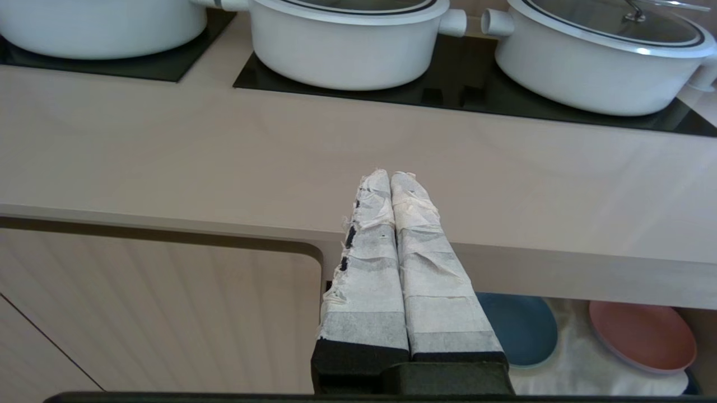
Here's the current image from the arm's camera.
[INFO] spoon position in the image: No spoon in this image
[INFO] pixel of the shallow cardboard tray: Not in view
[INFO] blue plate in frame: Yes
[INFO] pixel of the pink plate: 641,336
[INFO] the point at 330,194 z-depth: 403 mm
